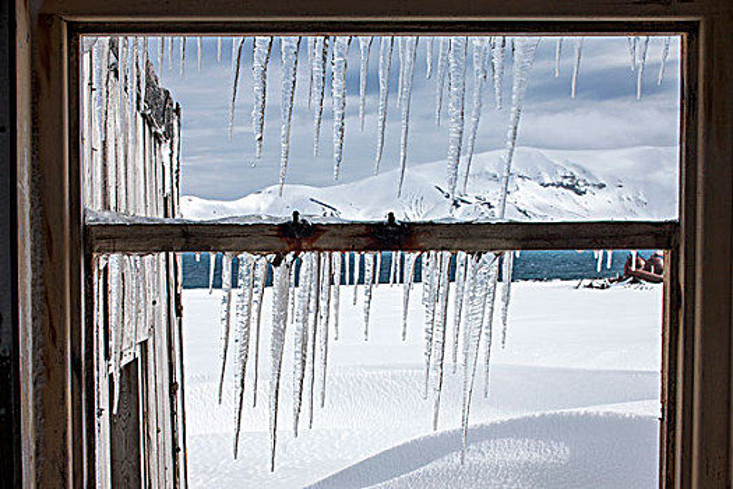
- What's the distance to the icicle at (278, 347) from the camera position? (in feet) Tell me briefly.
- 5.1 feet.
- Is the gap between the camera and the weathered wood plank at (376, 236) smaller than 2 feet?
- No
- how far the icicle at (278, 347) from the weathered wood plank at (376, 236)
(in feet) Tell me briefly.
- My estimate is 0.8 feet.
